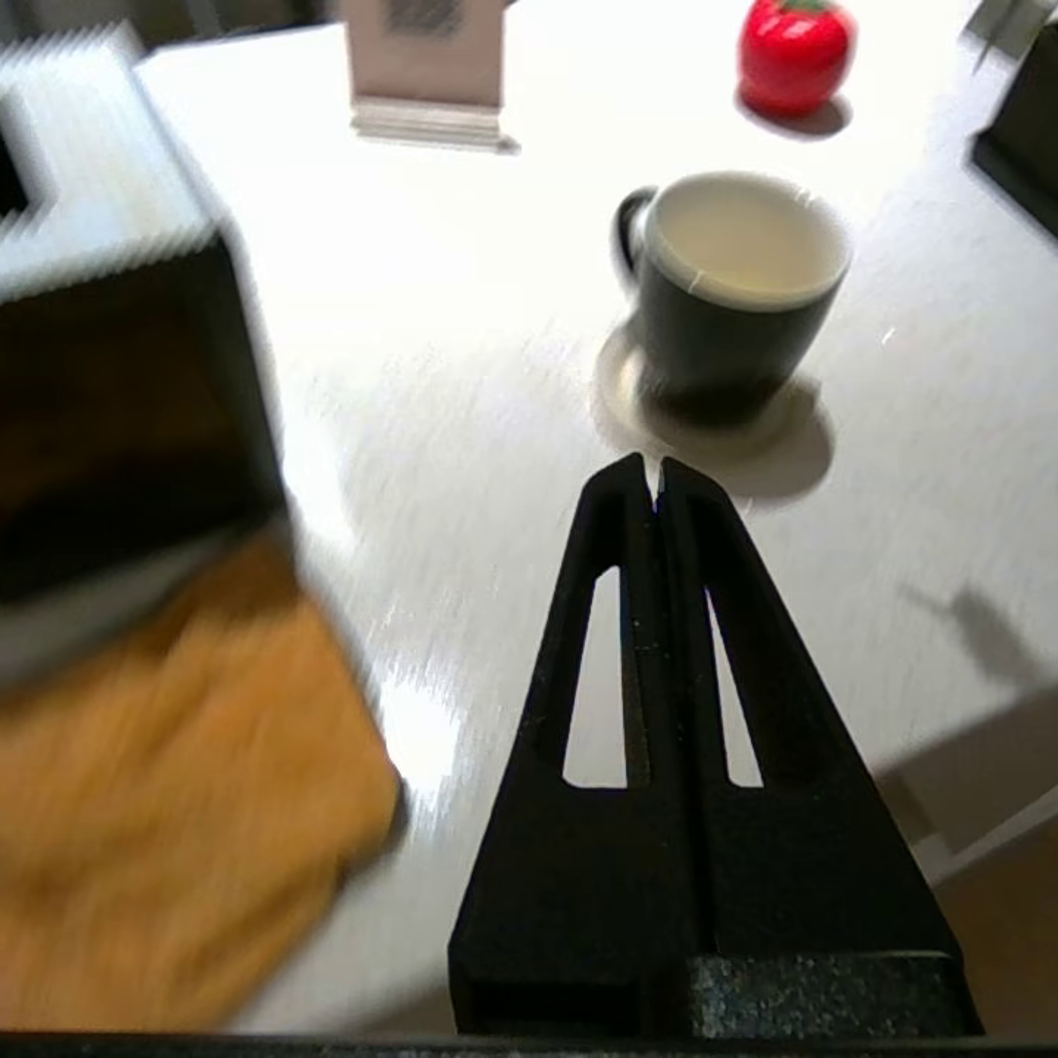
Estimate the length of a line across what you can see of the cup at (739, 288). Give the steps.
Real size ≈ 11.2 cm
Endpoints: (719, 172), (761, 408)
Size in pixels = sqrt((761 - 719)^2 + (408 - 172)^2) = 240 px
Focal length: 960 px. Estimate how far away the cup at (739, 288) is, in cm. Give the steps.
Depth = focal length * real size / size in pixels = 960 * 11.2 / 240 = 44.8 cm
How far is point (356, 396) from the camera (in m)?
0.481
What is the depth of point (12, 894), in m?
0.304
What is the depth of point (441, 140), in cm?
60.4
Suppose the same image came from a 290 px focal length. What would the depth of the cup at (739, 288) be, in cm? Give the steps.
Depth = focal length * real size / size in pixels = 290 * 11.2 / 240 = 13.5 cm
